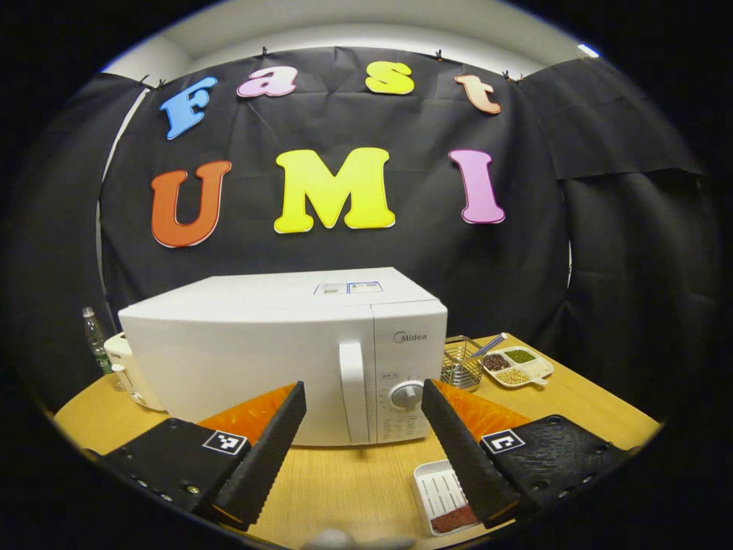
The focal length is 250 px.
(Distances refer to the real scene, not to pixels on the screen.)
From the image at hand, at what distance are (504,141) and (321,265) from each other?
0.790m

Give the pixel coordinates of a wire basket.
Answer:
[460, 365]

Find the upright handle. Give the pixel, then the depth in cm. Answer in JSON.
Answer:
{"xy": [353, 394], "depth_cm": 21.1}

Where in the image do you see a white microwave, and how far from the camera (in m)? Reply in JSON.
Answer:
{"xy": [249, 348], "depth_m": 0.210}

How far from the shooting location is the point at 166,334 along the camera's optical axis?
0.200m

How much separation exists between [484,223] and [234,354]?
0.756 metres

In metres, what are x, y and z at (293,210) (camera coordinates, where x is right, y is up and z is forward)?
(-0.201, 0.202, 0.630)

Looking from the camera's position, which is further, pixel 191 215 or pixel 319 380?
pixel 191 215

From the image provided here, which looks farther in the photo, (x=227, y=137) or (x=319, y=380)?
(x=227, y=137)

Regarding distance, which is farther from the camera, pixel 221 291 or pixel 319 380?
pixel 221 291

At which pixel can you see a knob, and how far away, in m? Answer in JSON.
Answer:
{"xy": [407, 396], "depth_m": 0.230}

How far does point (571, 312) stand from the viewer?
0.657 meters

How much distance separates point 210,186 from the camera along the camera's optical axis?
1.864ft

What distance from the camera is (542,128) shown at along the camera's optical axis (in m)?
0.562

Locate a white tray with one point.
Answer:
(437, 490)

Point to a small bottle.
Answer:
(92, 337)

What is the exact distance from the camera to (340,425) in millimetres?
238

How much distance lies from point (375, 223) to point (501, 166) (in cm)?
50.1

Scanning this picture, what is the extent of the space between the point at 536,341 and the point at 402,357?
0.833m

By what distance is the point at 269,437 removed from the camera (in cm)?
7.6

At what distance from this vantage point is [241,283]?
1.244 feet

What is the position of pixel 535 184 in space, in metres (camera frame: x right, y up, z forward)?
(0.595, 0.366, 0.651)

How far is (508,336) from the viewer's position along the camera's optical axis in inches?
22.51
